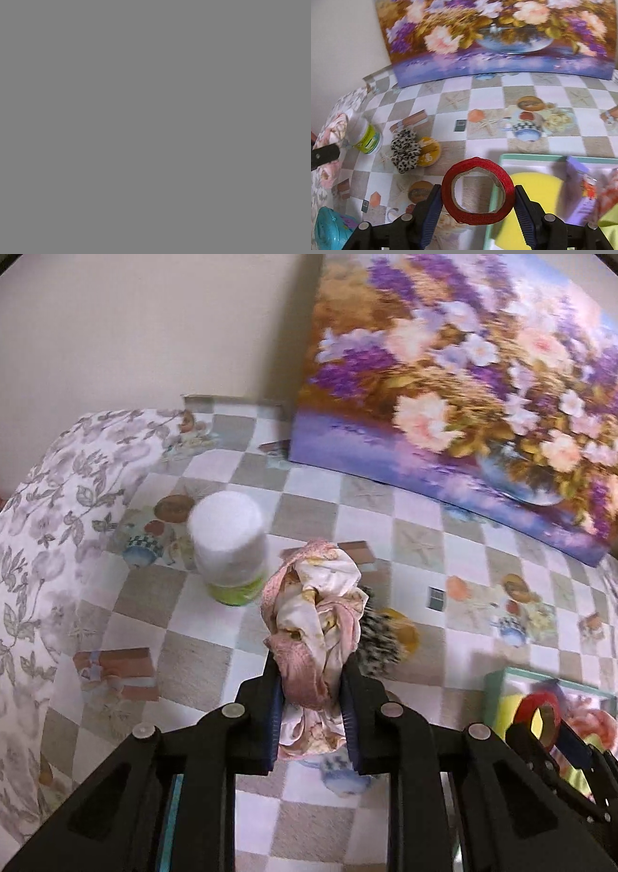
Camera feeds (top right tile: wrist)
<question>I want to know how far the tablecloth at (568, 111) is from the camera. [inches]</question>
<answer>9.3 inches</answer>
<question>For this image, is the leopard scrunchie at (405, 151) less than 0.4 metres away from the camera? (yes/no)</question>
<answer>yes</answer>
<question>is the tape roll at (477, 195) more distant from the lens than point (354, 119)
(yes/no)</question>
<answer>no</answer>
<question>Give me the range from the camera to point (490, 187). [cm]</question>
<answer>19.8 centimetres</answer>
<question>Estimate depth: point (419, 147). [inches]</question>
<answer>9.3 inches</answer>
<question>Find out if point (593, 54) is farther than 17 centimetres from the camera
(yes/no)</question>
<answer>yes</answer>
